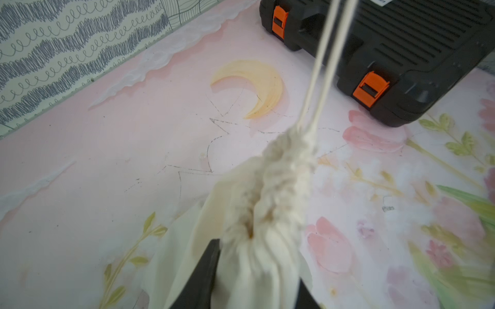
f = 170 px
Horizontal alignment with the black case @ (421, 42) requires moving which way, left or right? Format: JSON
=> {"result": "right"}
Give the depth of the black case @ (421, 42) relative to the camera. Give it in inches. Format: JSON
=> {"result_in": 10.9}
